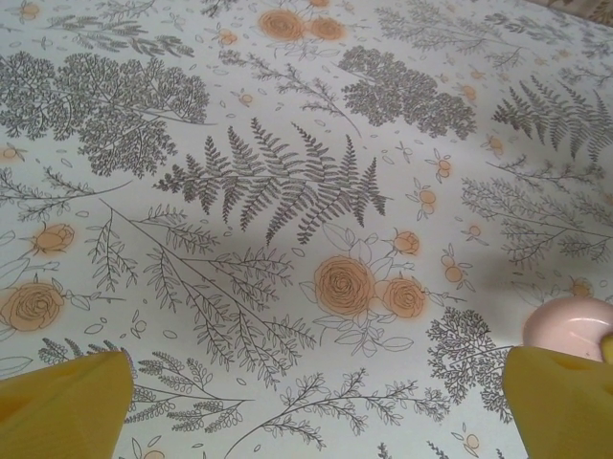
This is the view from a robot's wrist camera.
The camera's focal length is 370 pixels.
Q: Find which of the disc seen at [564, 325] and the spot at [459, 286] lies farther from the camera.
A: The spot at [459, 286] is more distant.
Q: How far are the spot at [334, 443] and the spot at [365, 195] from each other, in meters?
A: approx 0.160 meters
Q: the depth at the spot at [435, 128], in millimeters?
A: About 314 millimeters.
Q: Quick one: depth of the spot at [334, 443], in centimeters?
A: 20.1 centimeters or so.
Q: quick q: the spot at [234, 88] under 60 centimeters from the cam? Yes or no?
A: Yes.
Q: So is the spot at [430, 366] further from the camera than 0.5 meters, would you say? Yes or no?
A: No.
